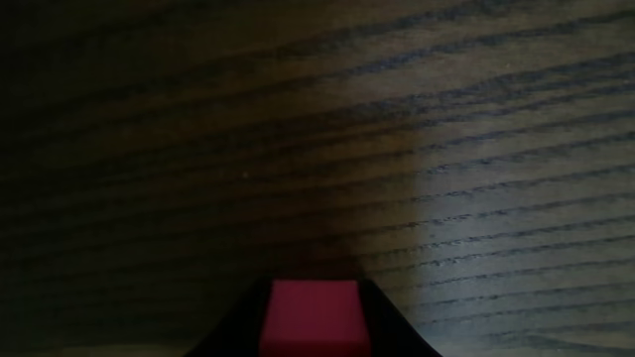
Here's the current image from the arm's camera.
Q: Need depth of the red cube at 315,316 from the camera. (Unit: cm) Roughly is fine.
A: About 8 cm
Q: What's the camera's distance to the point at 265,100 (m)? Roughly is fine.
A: About 0.09 m
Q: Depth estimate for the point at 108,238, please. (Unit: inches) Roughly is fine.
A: About 4 in
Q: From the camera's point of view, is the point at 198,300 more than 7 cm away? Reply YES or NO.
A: YES
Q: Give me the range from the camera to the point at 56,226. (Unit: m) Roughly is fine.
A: About 0.09 m
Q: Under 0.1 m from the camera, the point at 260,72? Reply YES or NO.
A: YES
